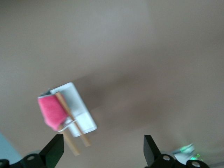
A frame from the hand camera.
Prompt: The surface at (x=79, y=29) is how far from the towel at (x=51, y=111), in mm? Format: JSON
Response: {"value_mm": 301}

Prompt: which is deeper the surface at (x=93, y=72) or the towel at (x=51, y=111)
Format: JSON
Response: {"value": "surface at (x=93, y=72)"}

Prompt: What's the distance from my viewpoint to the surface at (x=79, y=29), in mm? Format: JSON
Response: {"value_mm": 487}

